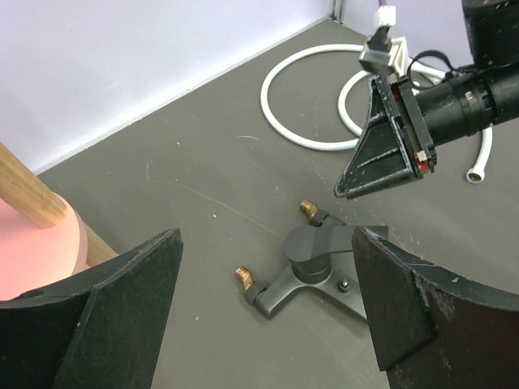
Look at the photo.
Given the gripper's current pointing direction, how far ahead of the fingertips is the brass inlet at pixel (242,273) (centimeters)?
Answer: The brass inlet at pixel (242,273): 11.6 centimeters.
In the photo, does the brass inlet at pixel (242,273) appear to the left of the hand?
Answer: yes
